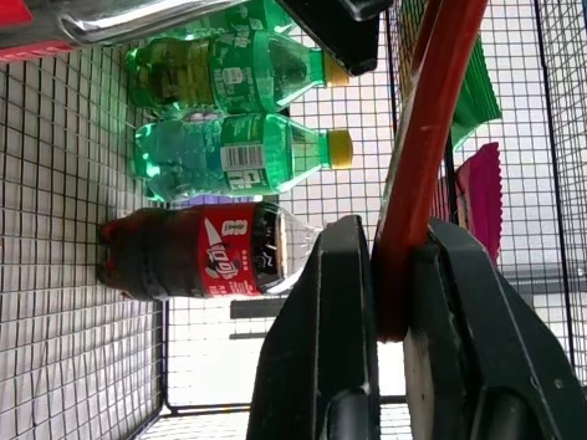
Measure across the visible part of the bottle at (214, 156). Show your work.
Physical size ≈ 16.0 cm
Edges: (133, 162), (350, 148)
Size in pixels = √((350 - 133)² + (162 - 148)²) = 217 px
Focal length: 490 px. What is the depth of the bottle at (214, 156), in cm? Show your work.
Depth = focal length · physical size / size in pixels = 490 · 16.0 / 217 = 36.1 cm
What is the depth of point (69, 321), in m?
0.260
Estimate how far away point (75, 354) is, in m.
0.264
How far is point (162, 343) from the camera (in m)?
0.408
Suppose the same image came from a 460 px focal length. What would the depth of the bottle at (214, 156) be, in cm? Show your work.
Depth = focal length · physical size / size in pixels = 460 · 16.0 / 217 = 33.9 cm
